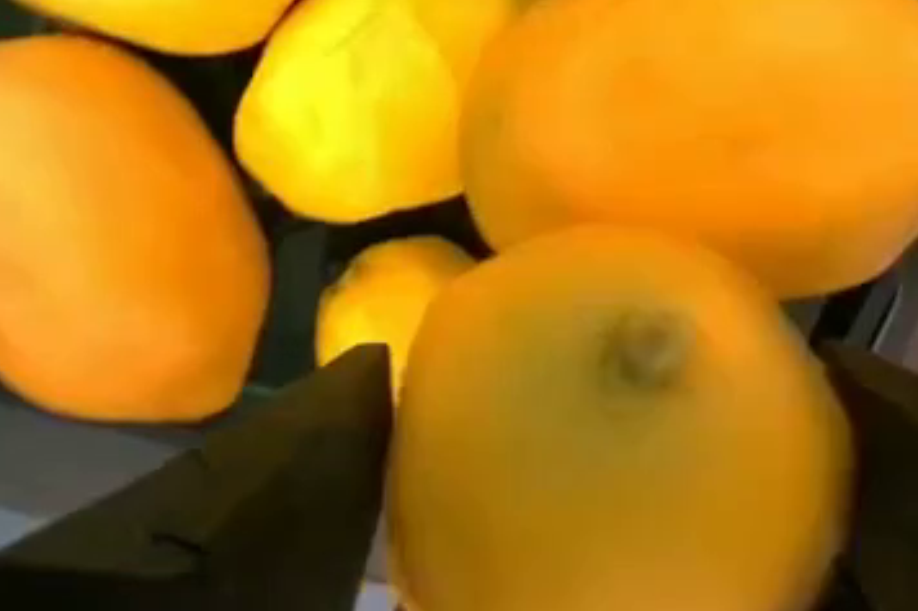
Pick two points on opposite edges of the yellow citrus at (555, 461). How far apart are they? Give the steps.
True span ≈ 5.0 cm
Opposite edges: (390, 461), (852, 461)
Span in pixels = 852 − 390 = 462 px
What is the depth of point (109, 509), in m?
0.06
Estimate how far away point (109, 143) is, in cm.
13.6
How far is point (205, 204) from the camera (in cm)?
14.5
